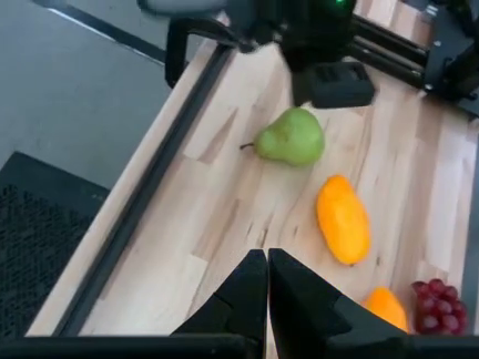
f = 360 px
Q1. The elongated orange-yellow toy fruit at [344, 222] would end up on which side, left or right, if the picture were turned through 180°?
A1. left

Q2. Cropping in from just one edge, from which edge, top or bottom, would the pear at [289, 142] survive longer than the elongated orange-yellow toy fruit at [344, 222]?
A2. bottom

